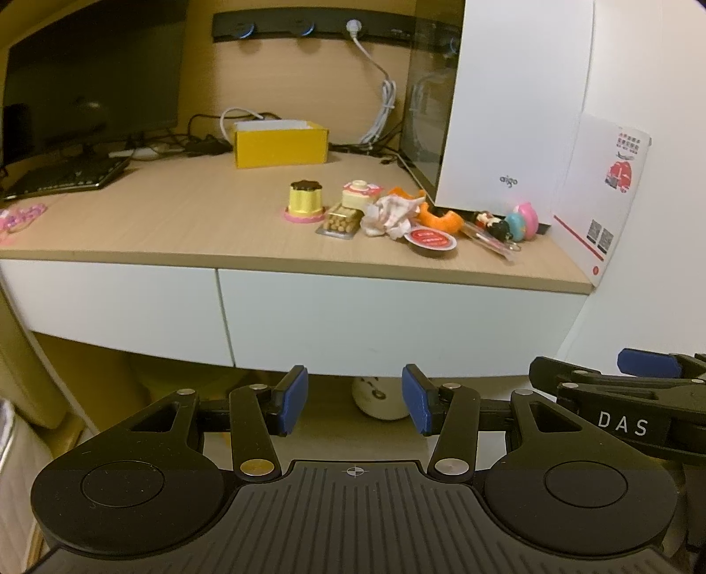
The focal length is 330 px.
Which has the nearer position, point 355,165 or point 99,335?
point 99,335

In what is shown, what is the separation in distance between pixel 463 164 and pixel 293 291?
0.28 m

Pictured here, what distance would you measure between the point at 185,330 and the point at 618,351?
0.55 m

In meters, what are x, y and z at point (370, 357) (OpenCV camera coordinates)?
(0.019, 0.087, 0.417)

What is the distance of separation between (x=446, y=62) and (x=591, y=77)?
0.23 m

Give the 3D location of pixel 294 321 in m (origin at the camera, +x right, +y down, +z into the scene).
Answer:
(-0.071, 0.037, 0.380)

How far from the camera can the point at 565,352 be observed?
41.5 centimetres

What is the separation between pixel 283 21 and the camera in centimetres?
57.9

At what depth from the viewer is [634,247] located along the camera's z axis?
28.5cm

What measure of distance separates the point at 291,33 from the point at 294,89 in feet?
0.51

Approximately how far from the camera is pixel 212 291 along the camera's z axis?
1.157 ft

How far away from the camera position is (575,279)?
36.2 centimetres

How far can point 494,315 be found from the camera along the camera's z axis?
0.38 meters

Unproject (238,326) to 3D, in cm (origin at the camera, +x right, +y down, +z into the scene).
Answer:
(-14.4, 4.4, 38.4)

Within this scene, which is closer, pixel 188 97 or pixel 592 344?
pixel 592 344

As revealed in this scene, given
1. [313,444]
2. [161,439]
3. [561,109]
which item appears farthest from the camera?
[313,444]

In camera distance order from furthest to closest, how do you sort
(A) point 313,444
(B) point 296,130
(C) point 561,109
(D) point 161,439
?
1. (A) point 313,444
2. (B) point 296,130
3. (C) point 561,109
4. (D) point 161,439

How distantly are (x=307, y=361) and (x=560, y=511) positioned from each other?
0.40m

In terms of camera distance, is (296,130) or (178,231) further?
(296,130)

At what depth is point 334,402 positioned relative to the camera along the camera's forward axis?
3.680 feet

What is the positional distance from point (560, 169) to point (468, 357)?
1.050ft

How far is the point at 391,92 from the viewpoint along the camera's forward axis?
2.233 feet

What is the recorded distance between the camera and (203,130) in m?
0.74
